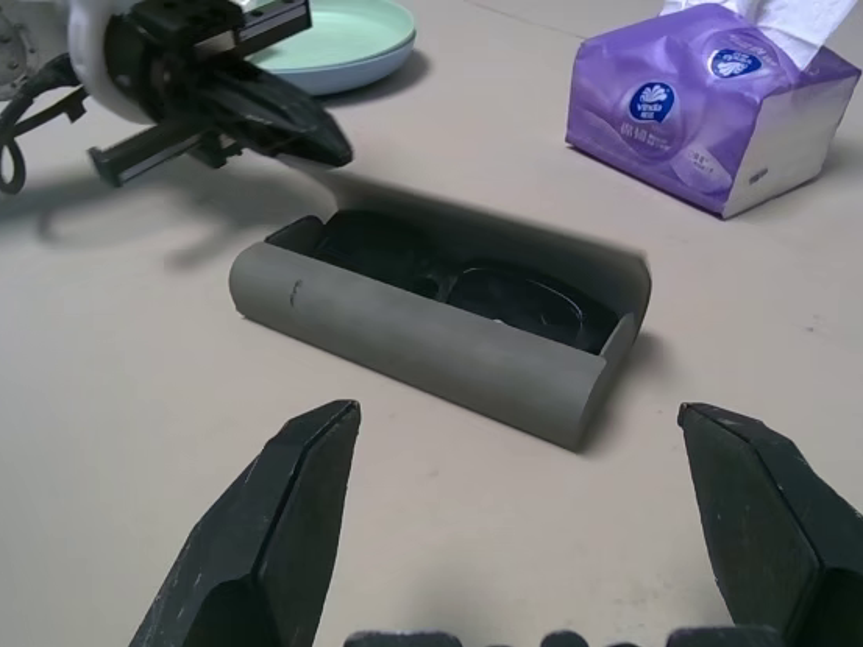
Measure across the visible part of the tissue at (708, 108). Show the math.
Physical size: about 14.8 cm
Edge pixels: (570, 108), (845, 108)
Apparent size = 845 - 570 = 275 px
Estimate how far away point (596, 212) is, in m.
0.323
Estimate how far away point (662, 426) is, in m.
0.211
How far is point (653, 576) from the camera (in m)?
0.169
